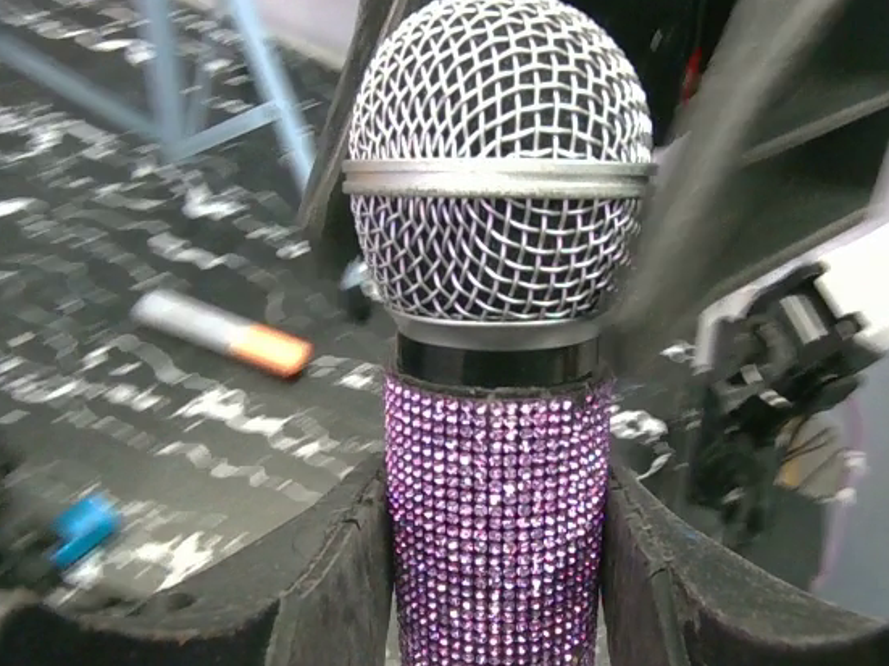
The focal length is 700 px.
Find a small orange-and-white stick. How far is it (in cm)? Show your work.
Location: (166, 310)
Edge pixels: (139, 300), (307, 364)
Span in pixels = sqrt((307 - 139)**2 + (364 - 300)**2) = 180 px
Physical span ~ 12.5 cm
Depth = focal length * physical span / span in pixels = 700 * 12.5 / 180 = 48.6 cm
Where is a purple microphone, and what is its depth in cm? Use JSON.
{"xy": [499, 165], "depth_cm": 9.1}
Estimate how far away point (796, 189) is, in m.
0.125
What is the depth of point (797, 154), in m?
0.120
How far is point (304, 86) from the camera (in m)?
0.668
